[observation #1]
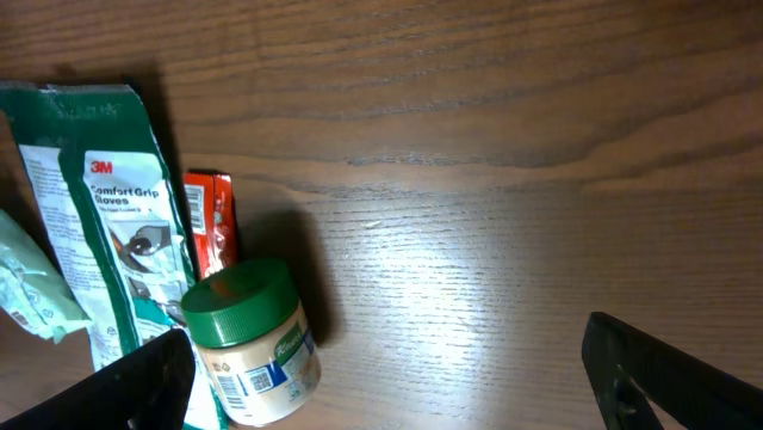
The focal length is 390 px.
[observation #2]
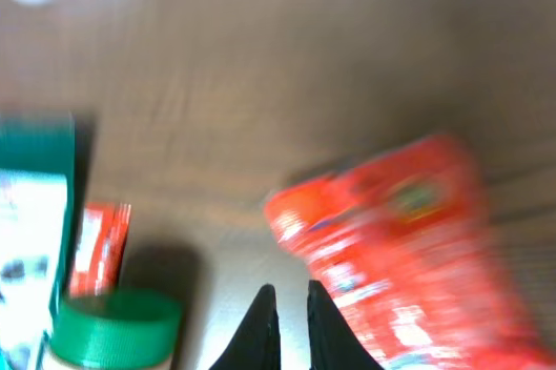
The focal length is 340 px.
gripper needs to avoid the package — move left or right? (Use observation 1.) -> Right.
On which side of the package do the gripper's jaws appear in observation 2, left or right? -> Right.
